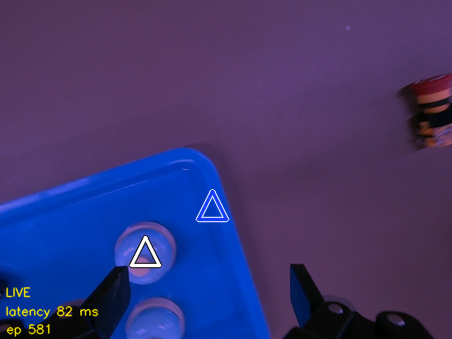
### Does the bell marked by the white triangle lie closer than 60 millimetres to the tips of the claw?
No.

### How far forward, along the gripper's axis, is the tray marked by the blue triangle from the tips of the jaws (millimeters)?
124 millimetres.

